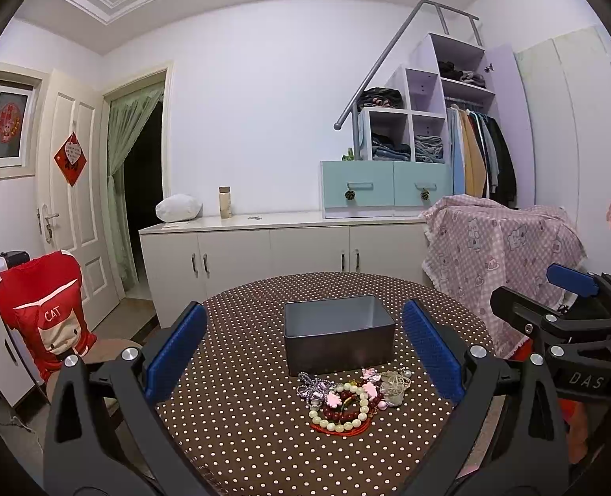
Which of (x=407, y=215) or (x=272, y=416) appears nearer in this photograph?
(x=272, y=416)

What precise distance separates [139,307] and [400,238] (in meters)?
2.103

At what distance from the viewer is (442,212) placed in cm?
104.6

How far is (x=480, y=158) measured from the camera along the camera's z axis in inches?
40.13

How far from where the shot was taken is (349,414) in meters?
0.211

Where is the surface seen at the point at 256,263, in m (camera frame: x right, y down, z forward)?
(-0.235, 0.076, 1.160)

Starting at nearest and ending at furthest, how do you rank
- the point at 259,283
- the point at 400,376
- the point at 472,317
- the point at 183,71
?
the point at 400,376 → the point at 472,317 → the point at 259,283 → the point at 183,71

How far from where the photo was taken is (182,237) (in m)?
1.132

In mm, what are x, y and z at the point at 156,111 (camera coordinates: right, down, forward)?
(-1304, -1170, 1588)

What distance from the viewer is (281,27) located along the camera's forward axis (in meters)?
1.213

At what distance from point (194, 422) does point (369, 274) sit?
0.528 metres

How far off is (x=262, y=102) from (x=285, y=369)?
156.9cm

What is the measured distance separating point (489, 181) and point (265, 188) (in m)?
1.386

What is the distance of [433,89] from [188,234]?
163.8 centimetres

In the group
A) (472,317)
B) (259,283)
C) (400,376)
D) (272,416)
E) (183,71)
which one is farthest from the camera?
(183,71)

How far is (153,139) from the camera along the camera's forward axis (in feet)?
5.631

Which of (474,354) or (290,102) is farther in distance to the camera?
(290,102)

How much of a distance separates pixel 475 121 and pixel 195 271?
178.6 cm

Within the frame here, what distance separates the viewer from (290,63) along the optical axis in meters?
1.298

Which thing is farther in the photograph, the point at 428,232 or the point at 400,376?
the point at 428,232

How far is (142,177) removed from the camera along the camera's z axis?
187.8 centimetres

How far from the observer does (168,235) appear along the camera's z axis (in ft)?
3.703

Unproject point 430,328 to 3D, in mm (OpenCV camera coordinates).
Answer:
(49, 32, 84)
